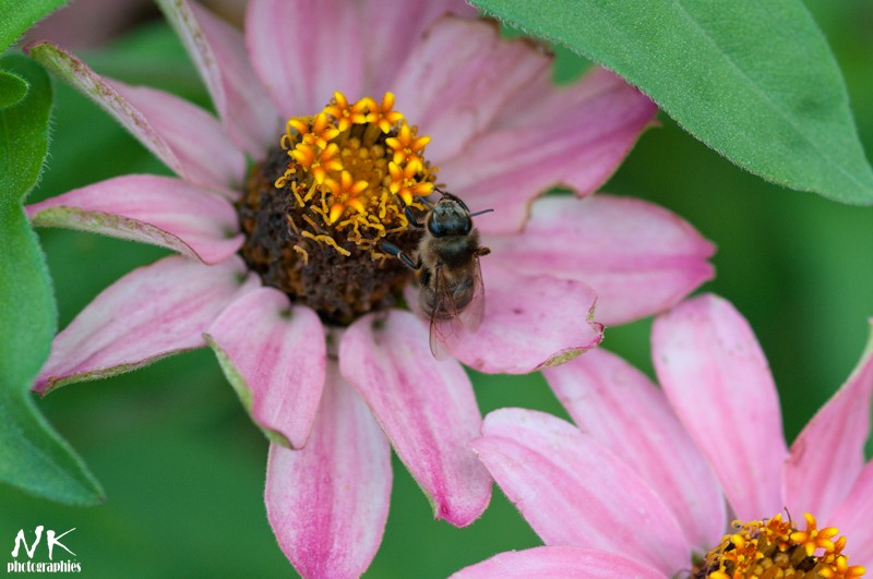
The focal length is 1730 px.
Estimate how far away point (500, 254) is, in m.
0.149
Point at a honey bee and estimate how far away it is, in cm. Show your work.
Pixel: (447, 269)
Edges: (441, 191), (447, 354)
Size in the image = √((447 - 441)² + (354 - 191)²) = 163 px
True size ≈ 1.3 cm
Depth = focal length × true size / size in the image = 1730 × 1.3 / 163 = 13.8 cm
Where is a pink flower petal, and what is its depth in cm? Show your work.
Pixel: (724, 399)
Edges: (686, 301), (769, 515)
Size in the image = √((769 - 686)² + (515 - 301)²) = 230 px
True size ≈ 1.9 cm
Depth = focal length × true size / size in the image = 1730 × 1.9 / 230 = 14.3 cm
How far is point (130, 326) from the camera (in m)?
0.133
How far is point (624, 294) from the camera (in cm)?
14.7
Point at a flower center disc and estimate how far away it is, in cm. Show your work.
Pixel: (337, 208)
Edges: (305, 304), (372, 99)
Size in the image = √((372 - 305)² + (304 - 99)²) = 216 px
True size ≈ 1.8 cm
Depth = focal length × true size / size in the image = 1730 × 1.8 / 216 = 14.4 cm
